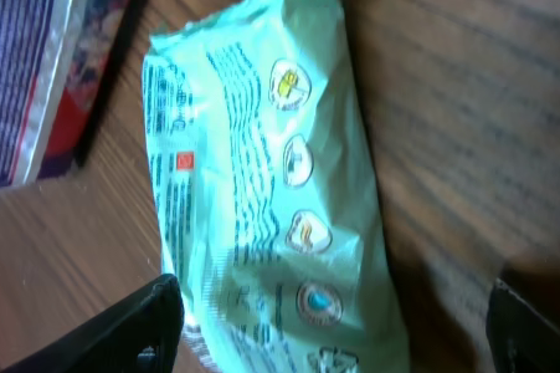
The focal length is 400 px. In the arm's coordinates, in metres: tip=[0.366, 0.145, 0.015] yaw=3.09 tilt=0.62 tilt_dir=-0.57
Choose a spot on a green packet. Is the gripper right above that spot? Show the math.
Green packet: pixel (263, 174)
Going straight down, the gripper lands at: (332, 298)
Offset right in the image ≈ -0.019 m
Offset up in the image ≈ 0.028 m
Image right, in the arm's axes = (cos(yaw), sin(yaw)) = (cos(3.09), sin(3.09)) = (-0.999, 0.052)
Image up, in the arm's axes = (-sin(yaw), cos(yaw)) = (-0.052, -0.999)
Move = offset right × image right + offset up × image up = -0.019 × (-0.999, 0.052) + 0.028 × (-0.052, -0.999) = (0.018, -0.029) m
Goal = tip + move = (0.366, 0.145) + (0.018, -0.029) = (0.384, 0.116) m
Distance to move = √(0.018² + (-0.029)²) = 0.034 m
Lined up (within 0.02 m)? 0.034 ≥ 0.02, so no
